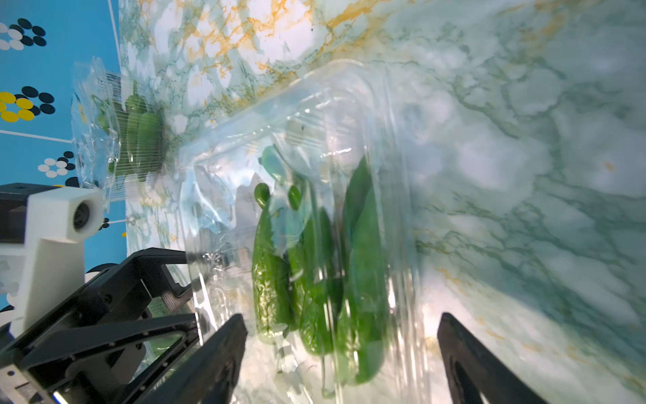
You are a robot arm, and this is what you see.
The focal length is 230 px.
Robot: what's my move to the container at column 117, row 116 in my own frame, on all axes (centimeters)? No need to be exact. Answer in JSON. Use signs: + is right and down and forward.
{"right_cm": -29, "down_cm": -4, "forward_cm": 25}
